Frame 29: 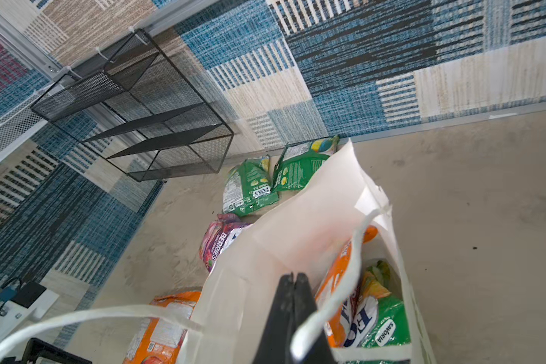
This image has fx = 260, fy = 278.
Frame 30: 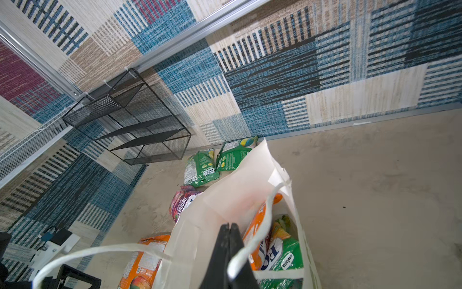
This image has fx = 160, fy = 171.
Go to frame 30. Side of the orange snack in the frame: left.
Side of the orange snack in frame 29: left.
